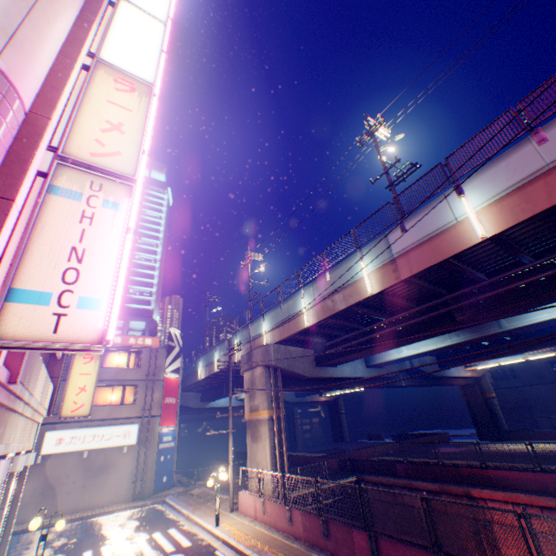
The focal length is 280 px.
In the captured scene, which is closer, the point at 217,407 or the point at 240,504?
the point at 240,504

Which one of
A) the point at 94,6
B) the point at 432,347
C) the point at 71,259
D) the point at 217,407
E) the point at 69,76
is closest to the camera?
the point at 71,259

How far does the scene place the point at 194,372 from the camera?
33.8 meters

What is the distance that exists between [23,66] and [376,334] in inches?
660

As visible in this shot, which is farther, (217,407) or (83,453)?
(217,407)

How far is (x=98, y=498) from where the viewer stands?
20.3 metres

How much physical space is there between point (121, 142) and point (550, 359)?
52.7 meters

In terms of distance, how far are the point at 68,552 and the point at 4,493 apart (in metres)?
6.07

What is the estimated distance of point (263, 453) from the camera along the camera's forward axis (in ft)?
56.5

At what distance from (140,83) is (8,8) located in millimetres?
3287

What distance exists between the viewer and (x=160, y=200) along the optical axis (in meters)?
67.6

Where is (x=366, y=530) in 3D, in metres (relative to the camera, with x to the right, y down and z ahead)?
(2.86, 8.18, 9.01)

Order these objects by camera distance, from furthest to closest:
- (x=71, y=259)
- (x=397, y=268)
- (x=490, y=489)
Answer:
(x=490, y=489)
(x=397, y=268)
(x=71, y=259)

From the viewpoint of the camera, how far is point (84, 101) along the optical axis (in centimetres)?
605

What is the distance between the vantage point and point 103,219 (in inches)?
203

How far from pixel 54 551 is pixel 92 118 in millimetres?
19326

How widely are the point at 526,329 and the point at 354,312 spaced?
1013 centimetres

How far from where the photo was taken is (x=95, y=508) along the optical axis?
64.6 ft

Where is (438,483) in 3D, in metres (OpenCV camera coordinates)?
(9.64, 12.36, 16.72)

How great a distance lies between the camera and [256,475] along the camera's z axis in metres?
17.4

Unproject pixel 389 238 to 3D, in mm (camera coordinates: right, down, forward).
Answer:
(5170, -1831, 12875)

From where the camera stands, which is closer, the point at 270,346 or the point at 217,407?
the point at 270,346

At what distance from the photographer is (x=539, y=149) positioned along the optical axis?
868 centimetres
